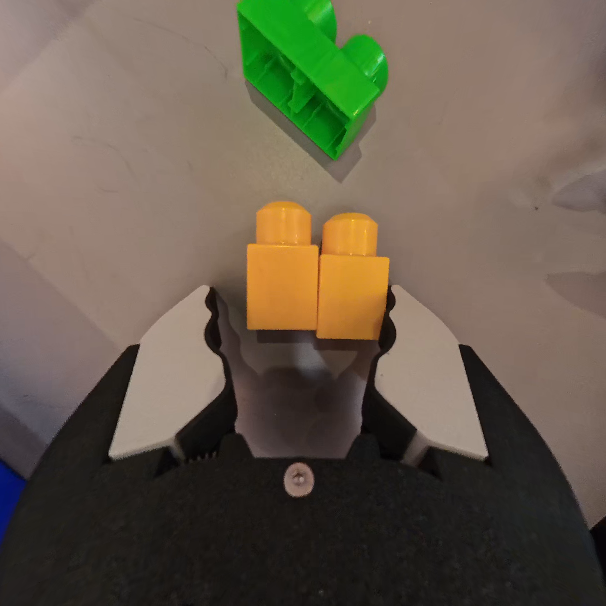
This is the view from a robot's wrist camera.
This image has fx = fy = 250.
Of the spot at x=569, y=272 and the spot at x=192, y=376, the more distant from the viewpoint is the spot at x=569, y=272.
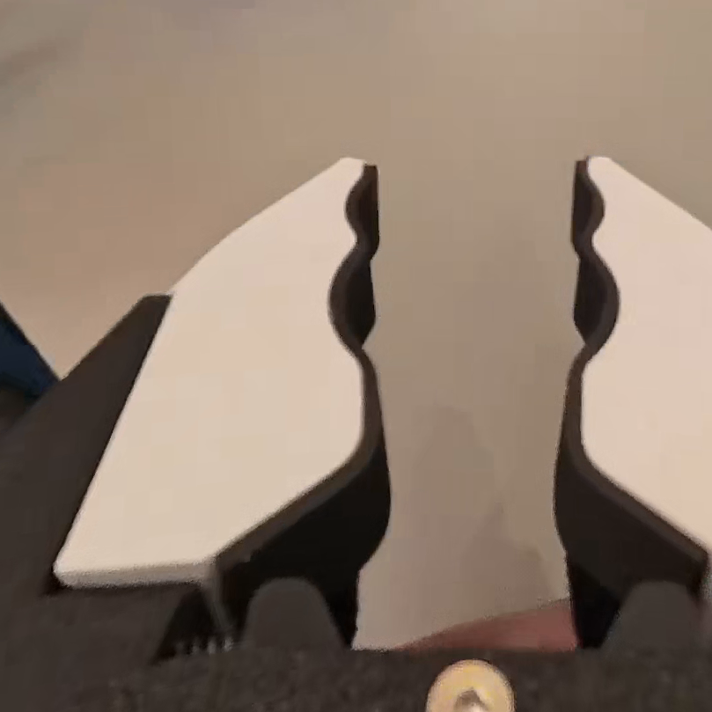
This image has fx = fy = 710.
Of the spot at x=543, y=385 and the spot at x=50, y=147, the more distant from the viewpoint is the spot at x=50, y=147.
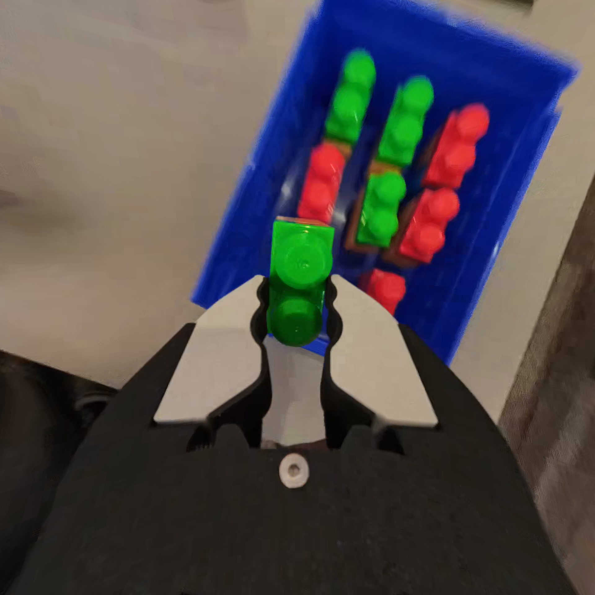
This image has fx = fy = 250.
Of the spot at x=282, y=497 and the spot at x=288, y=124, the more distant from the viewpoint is the spot at x=288, y=124.
